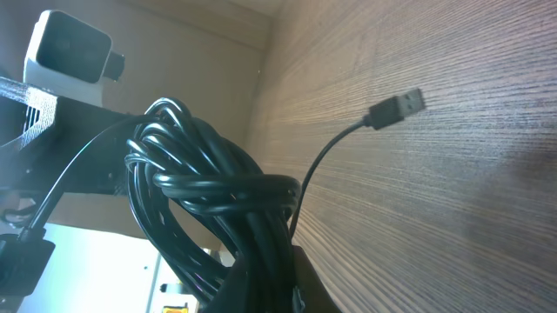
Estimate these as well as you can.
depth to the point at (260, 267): 79 millimeters
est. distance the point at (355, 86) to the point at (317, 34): 200 millimeters
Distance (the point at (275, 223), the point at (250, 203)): 10 millimeters
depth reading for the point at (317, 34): 468 millimeters
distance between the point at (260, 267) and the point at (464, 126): 164 millimeters
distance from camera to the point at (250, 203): 82 millimeters
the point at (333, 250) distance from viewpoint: 286 millimeters
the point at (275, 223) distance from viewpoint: 83 millimeters
